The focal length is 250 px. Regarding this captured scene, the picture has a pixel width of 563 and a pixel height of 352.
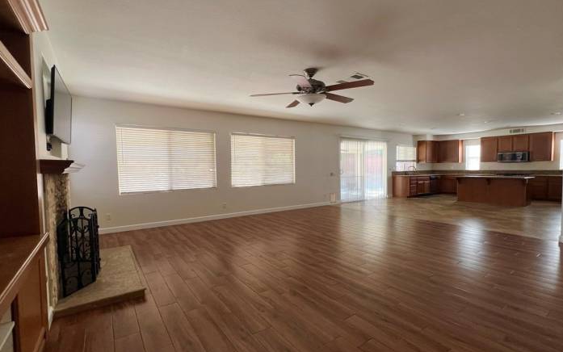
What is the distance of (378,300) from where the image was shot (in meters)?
2.33

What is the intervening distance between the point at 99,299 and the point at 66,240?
705mm

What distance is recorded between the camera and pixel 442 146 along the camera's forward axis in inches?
438

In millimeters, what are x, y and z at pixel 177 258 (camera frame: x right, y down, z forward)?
(-1419, 1117, 3326)

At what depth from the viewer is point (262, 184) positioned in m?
6.63

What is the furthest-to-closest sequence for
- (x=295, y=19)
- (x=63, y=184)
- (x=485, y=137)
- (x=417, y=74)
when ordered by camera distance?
(x=485, y=137) → (x=417, y=74) → (x=63, y=184) → (x=295, y=19)

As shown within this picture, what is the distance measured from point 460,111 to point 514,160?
5.03 meters

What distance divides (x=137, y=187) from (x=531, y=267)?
613 cm

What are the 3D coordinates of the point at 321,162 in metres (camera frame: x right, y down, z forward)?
(1.22, -0.42, 7.83)

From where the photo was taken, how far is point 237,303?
2.26 m

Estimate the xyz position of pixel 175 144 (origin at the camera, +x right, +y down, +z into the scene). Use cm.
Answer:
(-226, -66, 521)

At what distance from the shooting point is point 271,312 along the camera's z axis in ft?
6.98

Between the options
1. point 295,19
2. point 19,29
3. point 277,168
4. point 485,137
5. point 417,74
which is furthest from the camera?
point 485,137

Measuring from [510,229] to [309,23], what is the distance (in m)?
5.30

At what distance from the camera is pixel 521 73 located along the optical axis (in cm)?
361

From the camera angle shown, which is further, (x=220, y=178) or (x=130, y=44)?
(x=220, y=178)

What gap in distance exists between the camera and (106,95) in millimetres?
4261

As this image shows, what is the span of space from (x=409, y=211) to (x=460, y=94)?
3199 mm

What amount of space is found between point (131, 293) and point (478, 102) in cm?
664

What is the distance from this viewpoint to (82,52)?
266 cm

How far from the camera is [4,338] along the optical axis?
104cm

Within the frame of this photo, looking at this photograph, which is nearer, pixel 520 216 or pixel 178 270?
pixel 178 270

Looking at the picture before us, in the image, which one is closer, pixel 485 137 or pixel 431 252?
pixel 431 252
